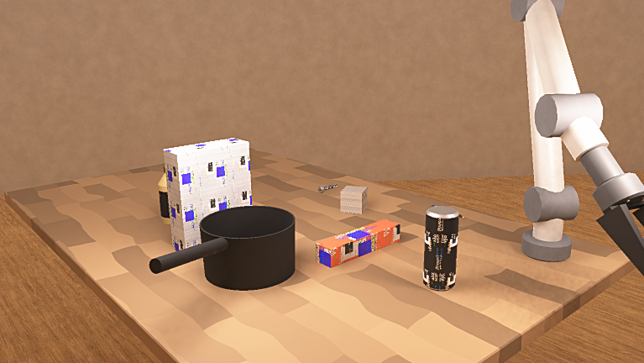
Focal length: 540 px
**Between the box @ column 357, row 243 and the cube @ column 353, row 199, what's the distance?**
Estimated: 254 millimeters.

**What's the z-distance of point column 80, row 305 from the camera?**
Somewhere near 2117 millimeters.

**Is the box @ column 357, row 243 less than 430 millimeters away from where the picture was taken? (Y/N)**
N

**What distance separates point column 180, row 181 from the camera?**
1006 millimeters, roughly.

**Between the can @ column 441, row 248 and the cube @ column 353, row 199, which is further from where the shot was taken?**
The farther one is the cube.

